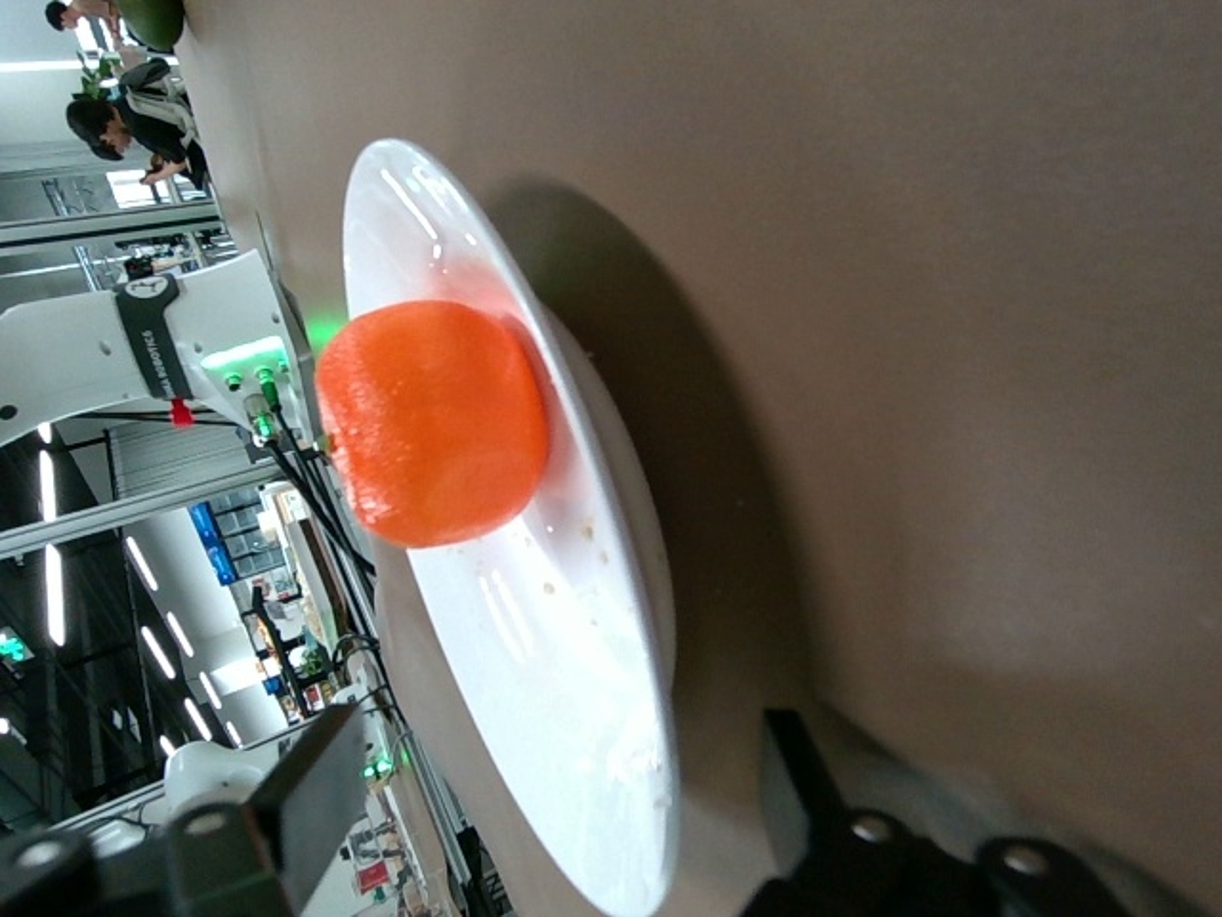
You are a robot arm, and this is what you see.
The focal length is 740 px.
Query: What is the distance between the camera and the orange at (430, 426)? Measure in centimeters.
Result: Approximately 18.9 centimeters
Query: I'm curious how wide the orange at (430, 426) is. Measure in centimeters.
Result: Approximately 6.1 centimeters
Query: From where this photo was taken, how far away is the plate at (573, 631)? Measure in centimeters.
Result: Approximately 23.1 centimeters
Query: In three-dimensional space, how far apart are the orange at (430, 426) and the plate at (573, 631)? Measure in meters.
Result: Approximately 0.083 meters
